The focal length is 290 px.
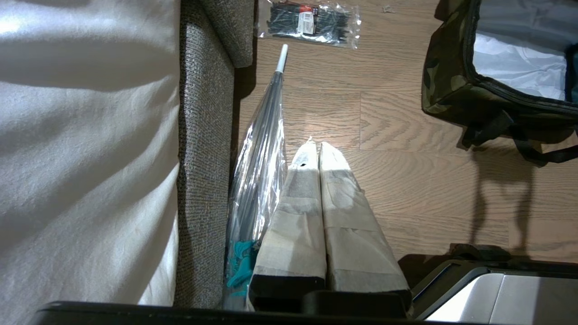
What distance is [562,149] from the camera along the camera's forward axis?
0.581 metres

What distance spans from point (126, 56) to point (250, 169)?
0.403m

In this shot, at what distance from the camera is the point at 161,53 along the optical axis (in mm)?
256

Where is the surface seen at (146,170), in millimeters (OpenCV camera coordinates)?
(-118, 3, 240)

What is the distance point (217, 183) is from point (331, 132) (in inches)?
11.92

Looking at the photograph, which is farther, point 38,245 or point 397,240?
point 397,240

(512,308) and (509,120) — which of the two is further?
(509,120)

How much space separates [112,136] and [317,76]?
531 millimetres

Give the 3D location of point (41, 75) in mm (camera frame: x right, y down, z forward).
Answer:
(-120, -45, 141)

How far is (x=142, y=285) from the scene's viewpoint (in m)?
0.232

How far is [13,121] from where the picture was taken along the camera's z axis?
129 mm

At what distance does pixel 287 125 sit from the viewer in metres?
0.646

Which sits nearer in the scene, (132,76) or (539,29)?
(132,76)

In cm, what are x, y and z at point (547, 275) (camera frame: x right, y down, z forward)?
(31.4, 13.1, 35.4)

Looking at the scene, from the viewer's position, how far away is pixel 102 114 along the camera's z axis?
183 mm

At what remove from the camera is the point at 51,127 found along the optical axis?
0.147 m

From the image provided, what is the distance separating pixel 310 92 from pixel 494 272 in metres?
0.467

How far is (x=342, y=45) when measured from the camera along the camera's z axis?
2.171 ft

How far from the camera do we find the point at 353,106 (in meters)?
0.647

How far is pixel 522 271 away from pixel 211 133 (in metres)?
0.429

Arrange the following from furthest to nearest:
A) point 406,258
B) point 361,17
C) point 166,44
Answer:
1. point 361,17
2. point 406,258
3. point 166,44

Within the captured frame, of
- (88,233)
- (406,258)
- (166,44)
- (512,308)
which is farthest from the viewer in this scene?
(406,258)

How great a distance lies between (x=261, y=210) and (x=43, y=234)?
0.418 metres
